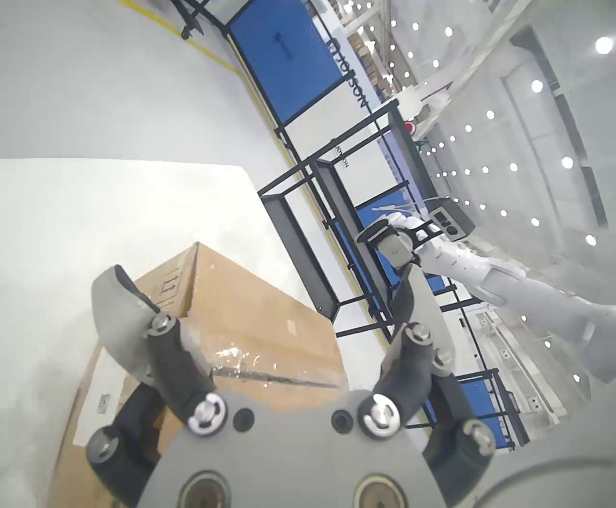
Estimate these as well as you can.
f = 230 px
(1) Where along the depth axis is the surface at (257, 67), counting from the camera?
Solution: 2.7 meters
(2) Depth comparison between the surface at (159, 480) and the surface at (484, 94): which is farther?
Solution: the surface at (484, 94)
(3) what's the real distance the surface at (520, 333) to the surface at (257, 67)
Solution: 5.8 meters
(4) Any idea how far the surface at (500, 110) is from the surface at (363, 136)?
Solution: 2.9 meters
(5) closer to camera: the surface at (500, 110) or the surface at (497, 214)?
Solution: the surface at (500, 110)
(6) Determine whether the surface at (520, 333) is positioned farther from the camera than the surface at (363, 136).
Solution: yes
